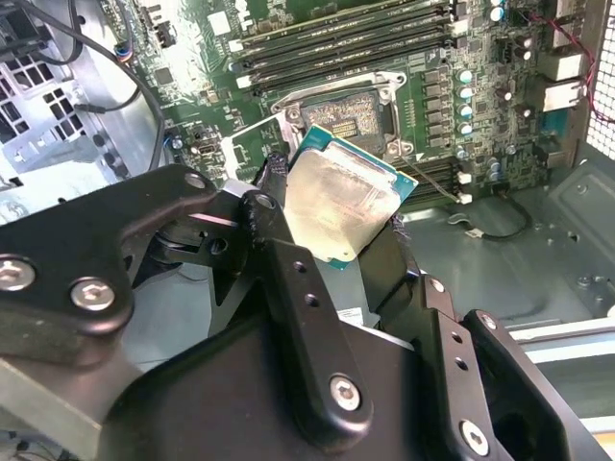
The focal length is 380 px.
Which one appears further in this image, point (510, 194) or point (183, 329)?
point (510, 194)

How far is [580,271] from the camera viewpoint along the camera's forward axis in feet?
0.806

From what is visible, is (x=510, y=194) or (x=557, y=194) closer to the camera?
(x=557, y=194)

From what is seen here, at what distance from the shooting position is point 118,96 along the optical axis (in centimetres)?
30.2

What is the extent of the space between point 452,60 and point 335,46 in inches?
3.30

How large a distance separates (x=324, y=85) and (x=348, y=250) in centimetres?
17.0

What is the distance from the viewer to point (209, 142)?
30.9 centimetres

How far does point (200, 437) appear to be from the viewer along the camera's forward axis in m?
0.052

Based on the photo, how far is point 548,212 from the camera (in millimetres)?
281

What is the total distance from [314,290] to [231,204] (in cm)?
4.4

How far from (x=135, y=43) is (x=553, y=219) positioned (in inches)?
12.82

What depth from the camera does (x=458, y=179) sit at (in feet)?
1.014

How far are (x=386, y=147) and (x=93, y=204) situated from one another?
259 millimetres

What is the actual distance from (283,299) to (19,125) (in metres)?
0.265

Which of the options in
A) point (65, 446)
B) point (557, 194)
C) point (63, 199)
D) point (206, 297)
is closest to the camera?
point (65, 446)

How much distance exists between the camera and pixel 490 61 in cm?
26.9

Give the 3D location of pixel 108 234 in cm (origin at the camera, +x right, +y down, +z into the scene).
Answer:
(-3.8, 0.1, 7.2)

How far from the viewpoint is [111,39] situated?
0.272m

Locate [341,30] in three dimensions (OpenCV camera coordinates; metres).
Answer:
(0.024, -0.135, 0.258)

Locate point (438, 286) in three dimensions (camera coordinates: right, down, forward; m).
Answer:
(0.042, 0.018, 0.119)

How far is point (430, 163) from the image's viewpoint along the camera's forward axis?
1.035 feet

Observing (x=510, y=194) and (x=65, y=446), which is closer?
(x=65, y=446)

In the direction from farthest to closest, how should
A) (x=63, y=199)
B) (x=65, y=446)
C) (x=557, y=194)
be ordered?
(x=557, y=194), (x=63, y=199), (x=65, y=446)
